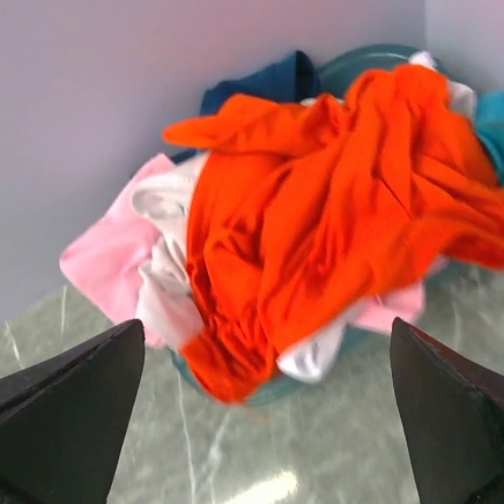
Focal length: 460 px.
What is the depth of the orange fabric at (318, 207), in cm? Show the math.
True span ≈ 27.4 cm
Endpoints: (188, 271), (473, 133)
Span in pixels = √((473 - 188)² + (271 - 133)²) = 317 px
Distance from the camera = focal length · true span / span in pixels = 460 · 27.4 / 317 = 39.8 cm
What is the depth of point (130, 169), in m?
0.47
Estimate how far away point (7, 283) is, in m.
0.53
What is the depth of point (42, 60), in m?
0.35
